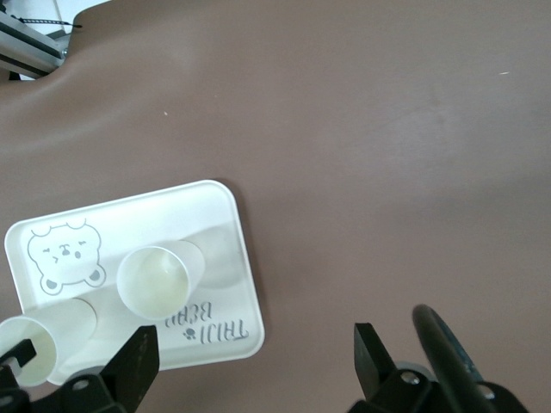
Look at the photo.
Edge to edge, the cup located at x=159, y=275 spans 9.2 centimeters.
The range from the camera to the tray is 41.4 centimeters.
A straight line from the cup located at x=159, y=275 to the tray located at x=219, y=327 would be 9.7 centimeters long.
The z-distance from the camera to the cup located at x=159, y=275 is 40.7 centimeters.
